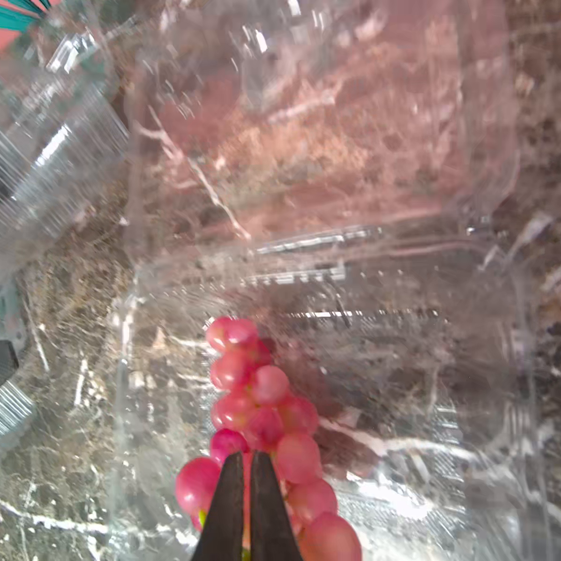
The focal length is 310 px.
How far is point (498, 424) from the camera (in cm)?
13.0
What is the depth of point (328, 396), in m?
0.166
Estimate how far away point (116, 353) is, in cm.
25.4
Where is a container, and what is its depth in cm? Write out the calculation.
Position in the image: (323, 121)
Endpoints: (136, 280), (523, 280)
Size in the image = 523 - 136 = 387 px
True size: about 23.2 cm
Distance = focal length * true size / size in the image = 310 * 23.2 / 387 = 18.6 cm
